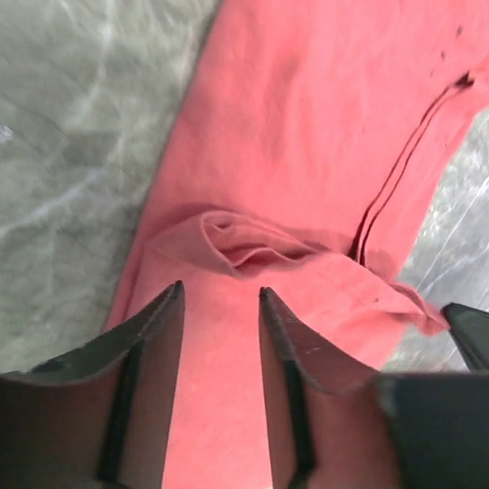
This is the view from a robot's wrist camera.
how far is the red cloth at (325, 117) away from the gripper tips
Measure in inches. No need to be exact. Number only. 4
